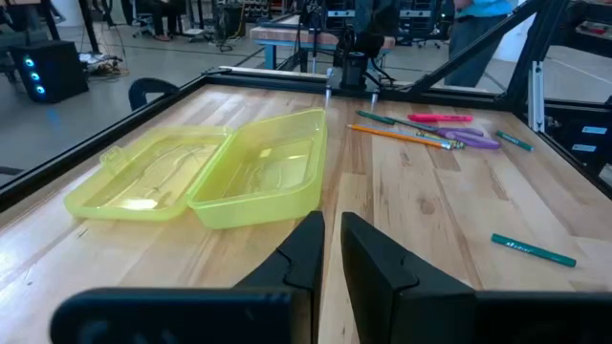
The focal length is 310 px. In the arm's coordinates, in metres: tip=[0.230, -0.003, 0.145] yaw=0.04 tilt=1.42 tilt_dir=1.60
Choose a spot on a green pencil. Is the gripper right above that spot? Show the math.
Green pencil: pixel (498, 239)
Where the gripper would land: below the image
Offset right in the image ≈ 0.203 m
Offset up in the image ≈ 0.172 m
Image right, in the arm's axes = (cos(yaw), sin(yaw)) = (cos(0.04), sin(0.04)) = (0.999, 0.040)
Image up, in the arm's axes = (-sin(yaw), cos(yaw)) = (-0.040, 0.999)
Move = offset right * image right + offset up * image up = 0.203 * (0.999, 0.040) + 0.172 * (-0.040, 0.999) = (0.196, 0.180) m
New position = tip + move = (0.230, -0.003) + (0.196, 0.180) = (0.426, 0.177) m
Distance to move = sqrt(0.196^2 + 0.180^2) = 0.266 m
Lined up (within 0.02 m)? 0.266 >= 0.02, so no
